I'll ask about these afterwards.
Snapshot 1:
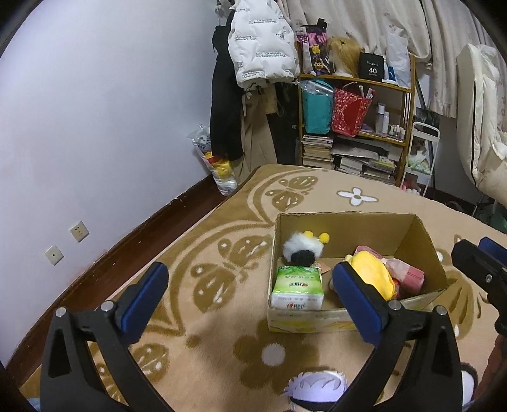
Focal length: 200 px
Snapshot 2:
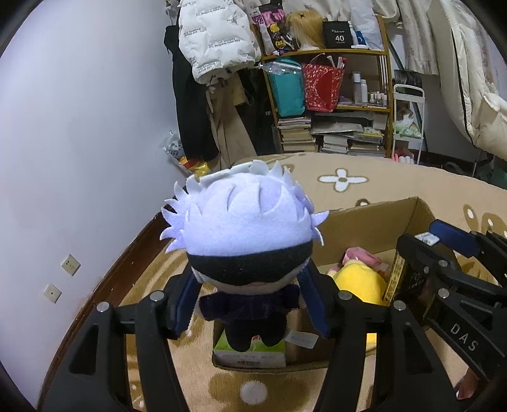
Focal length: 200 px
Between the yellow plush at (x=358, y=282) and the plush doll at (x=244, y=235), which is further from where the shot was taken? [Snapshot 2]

yellow plush

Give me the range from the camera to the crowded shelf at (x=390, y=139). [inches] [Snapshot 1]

34.0

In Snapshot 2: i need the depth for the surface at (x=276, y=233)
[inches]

3.3

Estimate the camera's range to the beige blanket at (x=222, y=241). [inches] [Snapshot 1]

16.1

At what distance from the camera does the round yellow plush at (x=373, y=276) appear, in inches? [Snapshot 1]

7.4

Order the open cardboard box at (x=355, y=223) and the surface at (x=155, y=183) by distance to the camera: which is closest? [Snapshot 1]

open cardboard box at (x=355, y=223)

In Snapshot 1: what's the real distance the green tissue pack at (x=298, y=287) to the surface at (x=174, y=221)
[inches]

45.5

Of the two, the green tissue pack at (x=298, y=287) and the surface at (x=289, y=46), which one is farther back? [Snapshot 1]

surface at (x=289, y=46)

